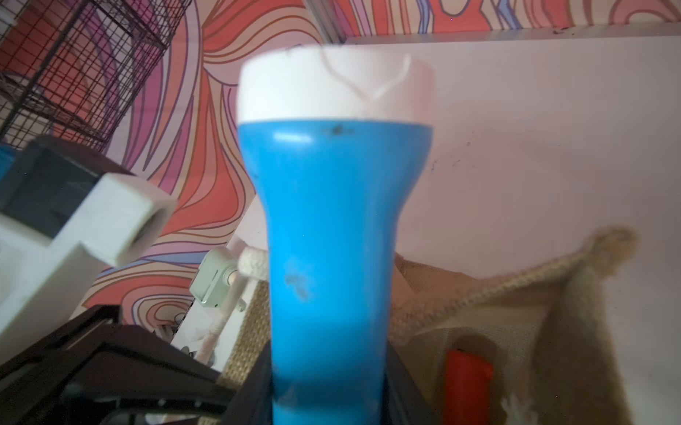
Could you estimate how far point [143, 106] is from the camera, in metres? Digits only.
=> 0.374
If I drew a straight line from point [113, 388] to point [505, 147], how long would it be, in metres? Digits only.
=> 0.408
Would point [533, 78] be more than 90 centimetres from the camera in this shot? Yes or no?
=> no
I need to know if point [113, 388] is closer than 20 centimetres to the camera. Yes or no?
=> yes
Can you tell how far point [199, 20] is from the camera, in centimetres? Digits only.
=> 39.3
